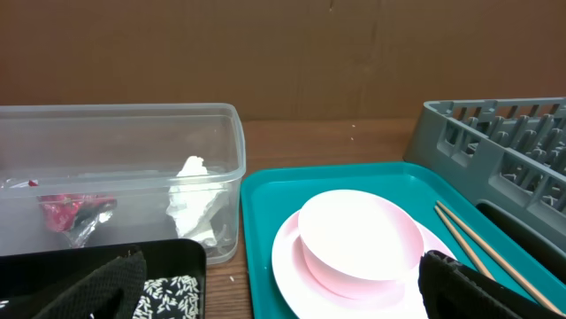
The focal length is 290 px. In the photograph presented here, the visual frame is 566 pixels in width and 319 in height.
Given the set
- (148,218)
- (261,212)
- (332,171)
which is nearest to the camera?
(148,218)

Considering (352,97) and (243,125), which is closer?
(243,125)

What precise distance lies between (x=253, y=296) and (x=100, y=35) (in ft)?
1.666

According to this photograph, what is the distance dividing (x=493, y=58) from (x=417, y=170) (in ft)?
1.356

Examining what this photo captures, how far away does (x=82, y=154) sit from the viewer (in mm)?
386

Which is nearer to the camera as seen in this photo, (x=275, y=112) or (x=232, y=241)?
(x=232, y=241)

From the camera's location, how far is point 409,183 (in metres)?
0.442

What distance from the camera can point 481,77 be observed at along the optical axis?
0.670m

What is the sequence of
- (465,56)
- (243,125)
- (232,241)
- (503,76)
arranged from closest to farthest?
(232,241)
(243,125)
(465,56)
(503,76)

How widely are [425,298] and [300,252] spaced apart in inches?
8.12

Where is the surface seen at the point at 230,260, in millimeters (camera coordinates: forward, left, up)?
(298, 56, -104)

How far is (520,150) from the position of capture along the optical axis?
513 millimetres

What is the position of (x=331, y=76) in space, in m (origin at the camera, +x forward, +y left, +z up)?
(0.602, -0.099, 0.175)

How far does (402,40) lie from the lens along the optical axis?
59.2cm

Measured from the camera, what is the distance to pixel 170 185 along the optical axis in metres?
0.238

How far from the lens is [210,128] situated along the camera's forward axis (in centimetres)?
40.1

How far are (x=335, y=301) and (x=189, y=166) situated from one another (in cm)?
23.5

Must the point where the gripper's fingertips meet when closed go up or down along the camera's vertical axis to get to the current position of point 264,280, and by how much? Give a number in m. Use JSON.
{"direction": "down", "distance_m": 0.082}

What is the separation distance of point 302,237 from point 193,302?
11.3 centimetres

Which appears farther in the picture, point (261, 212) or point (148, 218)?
point (261, 212)

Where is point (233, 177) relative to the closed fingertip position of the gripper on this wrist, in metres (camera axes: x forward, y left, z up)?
(0.154, 0.042, 0.019)

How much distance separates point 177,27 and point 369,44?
371mm

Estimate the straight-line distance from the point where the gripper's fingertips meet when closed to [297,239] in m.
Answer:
0.214

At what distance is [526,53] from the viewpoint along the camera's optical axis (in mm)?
660

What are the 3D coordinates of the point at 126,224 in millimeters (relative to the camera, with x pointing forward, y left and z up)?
(248, 137, -56)

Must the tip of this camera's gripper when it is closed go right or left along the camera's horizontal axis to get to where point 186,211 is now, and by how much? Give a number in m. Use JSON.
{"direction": "left", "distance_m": 0.087}

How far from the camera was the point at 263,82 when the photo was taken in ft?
1.917
